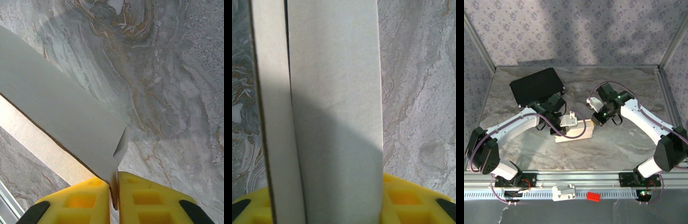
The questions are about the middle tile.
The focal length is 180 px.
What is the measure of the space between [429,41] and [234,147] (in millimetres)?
239

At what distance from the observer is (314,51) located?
57 millimetres

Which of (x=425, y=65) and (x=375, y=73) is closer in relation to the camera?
(x=375, y=73)

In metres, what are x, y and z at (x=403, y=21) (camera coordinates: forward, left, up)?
(0.191, -0.062, 0.094)

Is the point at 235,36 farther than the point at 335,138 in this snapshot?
Yes

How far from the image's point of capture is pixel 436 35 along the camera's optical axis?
0.19 metres

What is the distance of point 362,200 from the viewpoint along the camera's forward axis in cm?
5.8

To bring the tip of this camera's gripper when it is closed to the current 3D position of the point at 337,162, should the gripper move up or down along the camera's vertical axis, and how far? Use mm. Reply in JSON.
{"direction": "up", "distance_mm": 19}

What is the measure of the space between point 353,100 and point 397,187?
0.04m

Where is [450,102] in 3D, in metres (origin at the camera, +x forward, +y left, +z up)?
(0.196, -0.113, 0.010)

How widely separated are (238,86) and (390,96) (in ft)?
0.54

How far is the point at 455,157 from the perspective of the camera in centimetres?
20.0

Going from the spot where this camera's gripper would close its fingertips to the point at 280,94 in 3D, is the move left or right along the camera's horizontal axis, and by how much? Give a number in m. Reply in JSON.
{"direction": "left", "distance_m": 0.017}

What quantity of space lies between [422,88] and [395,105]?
0.110 ft

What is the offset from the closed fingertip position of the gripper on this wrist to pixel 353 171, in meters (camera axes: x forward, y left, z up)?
(-0.035, -0.004, 0.016)

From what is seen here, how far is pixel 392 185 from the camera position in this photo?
0.07 m

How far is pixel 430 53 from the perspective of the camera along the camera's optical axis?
193 mm

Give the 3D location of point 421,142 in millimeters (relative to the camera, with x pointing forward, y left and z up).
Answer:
(199, -84, -33)

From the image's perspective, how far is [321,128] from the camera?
0.189ft

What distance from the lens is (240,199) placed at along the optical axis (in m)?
0.06

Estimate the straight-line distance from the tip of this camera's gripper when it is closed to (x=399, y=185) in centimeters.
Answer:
3.1

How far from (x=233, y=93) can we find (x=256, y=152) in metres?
0.07

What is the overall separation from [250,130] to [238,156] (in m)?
0.03

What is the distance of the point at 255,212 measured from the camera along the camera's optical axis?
57 mm

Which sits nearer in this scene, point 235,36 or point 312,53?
point 312,53
